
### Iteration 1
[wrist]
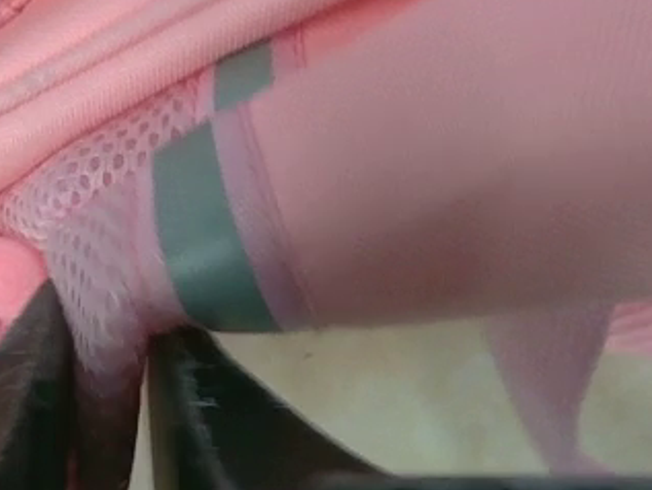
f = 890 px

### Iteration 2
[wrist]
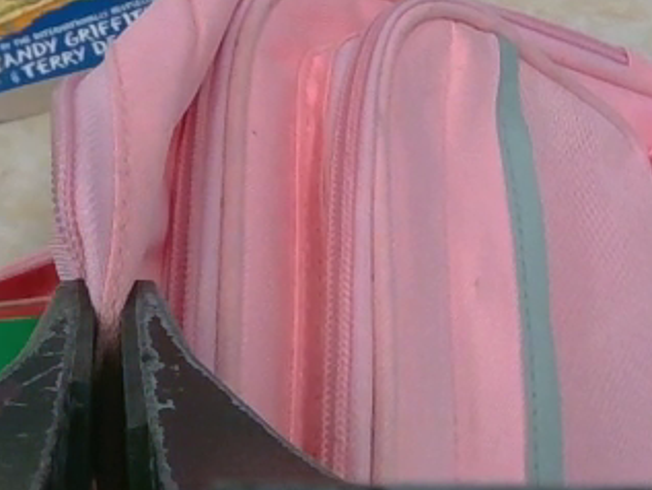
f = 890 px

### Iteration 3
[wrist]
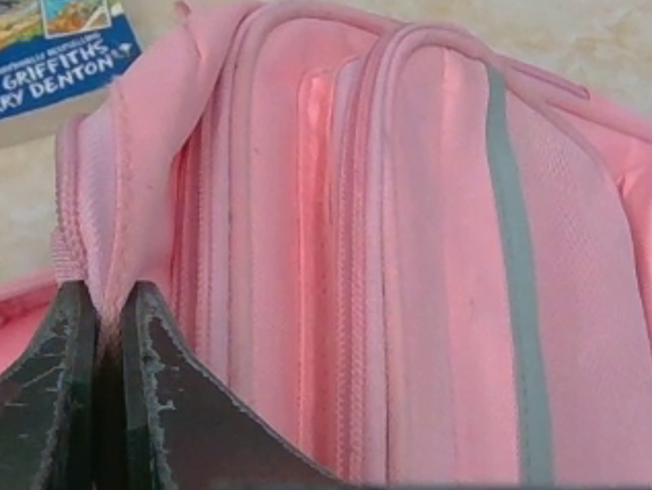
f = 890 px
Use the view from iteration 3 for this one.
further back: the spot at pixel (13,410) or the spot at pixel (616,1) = The spot at pixel (616,1)
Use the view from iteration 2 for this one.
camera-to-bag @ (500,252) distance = 23.1 cm
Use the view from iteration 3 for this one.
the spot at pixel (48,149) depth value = 47.6 cm
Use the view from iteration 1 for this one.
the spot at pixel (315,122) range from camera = 11.3 cm
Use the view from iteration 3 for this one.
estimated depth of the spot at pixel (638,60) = 56.5 cm
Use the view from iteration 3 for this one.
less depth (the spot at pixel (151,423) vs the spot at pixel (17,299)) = The spot at pixel (151,423)
